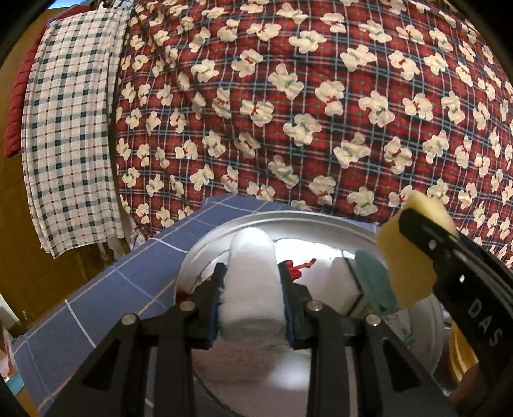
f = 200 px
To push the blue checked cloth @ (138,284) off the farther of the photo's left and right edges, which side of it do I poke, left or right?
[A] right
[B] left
[B]
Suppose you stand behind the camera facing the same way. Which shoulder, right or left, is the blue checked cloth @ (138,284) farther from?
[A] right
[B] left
[A]
